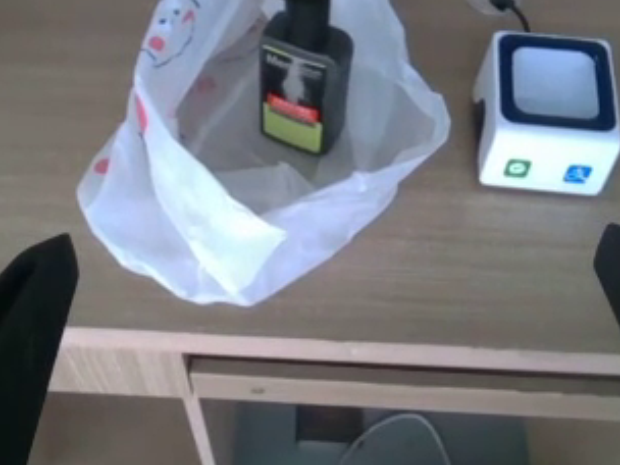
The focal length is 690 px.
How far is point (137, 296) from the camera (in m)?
0.472
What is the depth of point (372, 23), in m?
0.549
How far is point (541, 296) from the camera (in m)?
0.474
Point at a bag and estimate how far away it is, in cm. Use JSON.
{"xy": [219, 209], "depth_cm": 40.4}
